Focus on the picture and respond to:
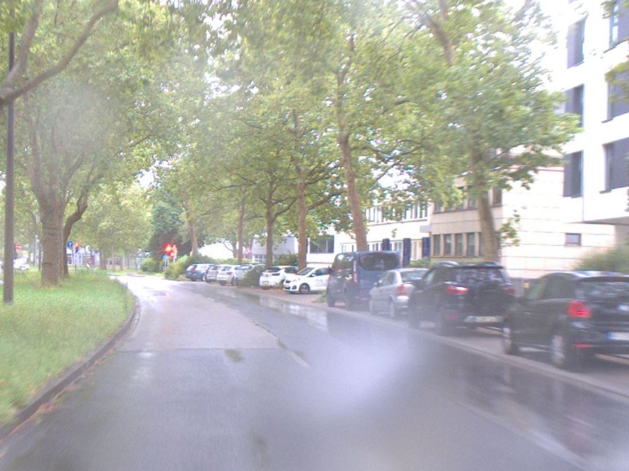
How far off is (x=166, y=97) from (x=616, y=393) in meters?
41.5

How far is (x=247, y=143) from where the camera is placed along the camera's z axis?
207 feet

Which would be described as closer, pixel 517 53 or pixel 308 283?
pixel 517 53

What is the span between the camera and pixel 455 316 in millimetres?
21530

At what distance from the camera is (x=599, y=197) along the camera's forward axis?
149 ft

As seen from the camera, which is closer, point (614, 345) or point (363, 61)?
point (614, 345)

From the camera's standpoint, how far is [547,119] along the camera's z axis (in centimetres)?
2893

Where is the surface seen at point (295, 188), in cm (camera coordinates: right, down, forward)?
(-127, -288, 6247)

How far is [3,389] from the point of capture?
1044 centimetres

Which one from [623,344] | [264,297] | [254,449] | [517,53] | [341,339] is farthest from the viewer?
[264,297]

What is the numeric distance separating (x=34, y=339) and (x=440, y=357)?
32.0 feet

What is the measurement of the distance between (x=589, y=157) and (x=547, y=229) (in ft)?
40.6

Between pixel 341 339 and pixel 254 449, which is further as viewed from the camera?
pixel 341 339

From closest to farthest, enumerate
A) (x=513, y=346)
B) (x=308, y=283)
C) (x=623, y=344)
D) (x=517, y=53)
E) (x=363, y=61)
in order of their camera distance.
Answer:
(x=623, y=344)
(x=513, y=346)
(x=517, y=53)
(x=363, y=61)
(x=308, y=283)

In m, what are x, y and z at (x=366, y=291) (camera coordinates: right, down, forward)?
(1.79, 1.85, 33.55)

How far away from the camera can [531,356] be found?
1670 cm

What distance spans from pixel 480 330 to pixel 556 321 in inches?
322

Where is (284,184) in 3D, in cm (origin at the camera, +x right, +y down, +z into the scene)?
(-195, -309, 6218)

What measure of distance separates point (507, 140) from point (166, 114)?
1135 inches

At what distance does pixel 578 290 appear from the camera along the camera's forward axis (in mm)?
14865

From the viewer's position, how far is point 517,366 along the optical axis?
15008 millimetres

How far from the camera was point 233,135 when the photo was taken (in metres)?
55.5

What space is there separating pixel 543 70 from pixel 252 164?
1406 inches
